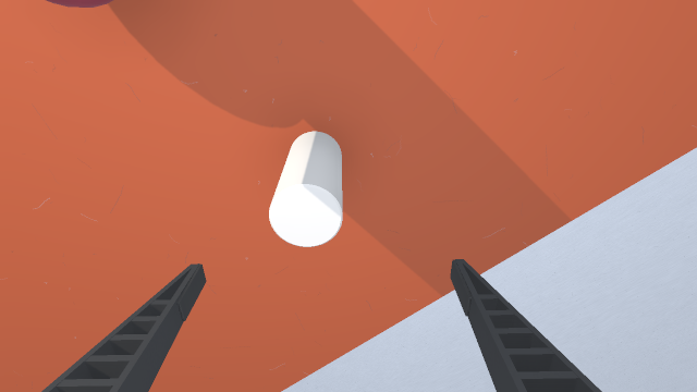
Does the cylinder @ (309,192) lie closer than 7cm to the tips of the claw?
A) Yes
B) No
A
